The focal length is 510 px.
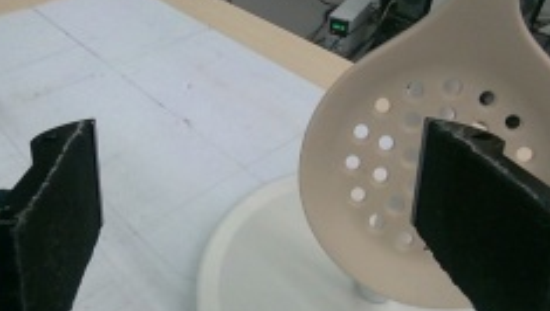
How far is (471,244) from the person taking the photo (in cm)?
9.3

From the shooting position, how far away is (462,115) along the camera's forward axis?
0.676 feet

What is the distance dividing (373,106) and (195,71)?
329 millimetres

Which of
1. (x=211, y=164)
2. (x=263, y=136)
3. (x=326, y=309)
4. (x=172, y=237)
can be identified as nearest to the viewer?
(x=326, y=309)

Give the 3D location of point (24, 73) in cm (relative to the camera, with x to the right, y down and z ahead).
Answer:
(-25.3, -8.3, 48.3)

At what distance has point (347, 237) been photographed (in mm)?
217

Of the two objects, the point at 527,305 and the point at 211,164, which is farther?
the point at 211,164

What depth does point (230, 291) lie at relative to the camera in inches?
11.67

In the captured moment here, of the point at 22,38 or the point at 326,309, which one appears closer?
the point at 326,309

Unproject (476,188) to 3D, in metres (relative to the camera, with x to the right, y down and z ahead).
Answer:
(0.033, 0.005, 0.090)

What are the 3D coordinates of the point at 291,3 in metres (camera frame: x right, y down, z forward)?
(0.067, -0.673, 2.253)

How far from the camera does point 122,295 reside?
0.301 meters

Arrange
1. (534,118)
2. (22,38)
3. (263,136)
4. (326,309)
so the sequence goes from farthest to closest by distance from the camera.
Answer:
(22,38) → (263,136) → (326,309) → (534,118)

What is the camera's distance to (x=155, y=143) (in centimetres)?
41.1

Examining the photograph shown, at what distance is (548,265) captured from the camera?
0.244 feet

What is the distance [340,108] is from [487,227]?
11.5cm

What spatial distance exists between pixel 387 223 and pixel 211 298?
0.121 meters

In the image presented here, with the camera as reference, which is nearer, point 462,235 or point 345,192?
point 462,235

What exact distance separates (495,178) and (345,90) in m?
0.113

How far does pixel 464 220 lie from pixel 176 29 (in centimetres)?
52.2

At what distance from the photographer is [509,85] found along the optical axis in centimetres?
20.0

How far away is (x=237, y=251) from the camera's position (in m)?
0.319

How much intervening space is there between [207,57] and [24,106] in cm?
18.9
